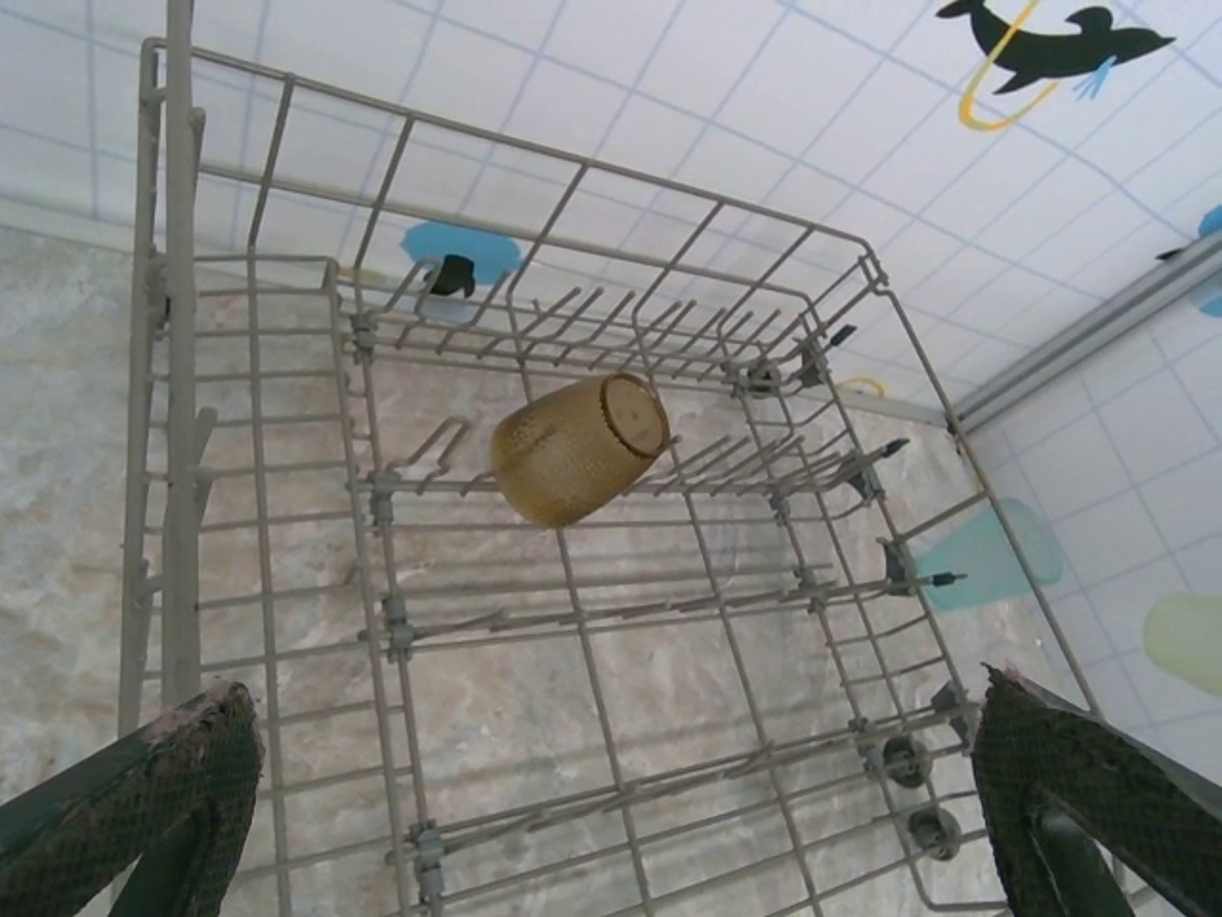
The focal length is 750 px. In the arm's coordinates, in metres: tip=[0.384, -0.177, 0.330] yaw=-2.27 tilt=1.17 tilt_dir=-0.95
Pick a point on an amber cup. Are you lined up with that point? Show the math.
Amber cup: pixel (577, 449)
Going straight down, the gripper lands at: (252, 913)
Gap right in the image ≈ 0.083 m
Gap up in the image ≈ 0.192 m
Image right, in the arm's axes = (cos(yaw), sin(yaw)) = (cos(-2.27), sin(-2.27)) = (-0.644, -0.765)
Image up, in the arm's axes = (-sin(yaw), cos(yaw)) = (0.765, -0.644)
Move = gap right * image right + gap up * image up = 0.083 * (-0.644, -0.765) + 0.192 * (0.765, -0.644) = (0.093, -0.187) m
New position = tip + move = (0.384, -0.177) + (0.093, -0.187) = (0.477, -0.364) m
Distance to move = sqrt(0.093^2 + (-0.187)^2) = 0.209 m
Lined up (within 0.02 m)? 0.209 >= 0.02, so no
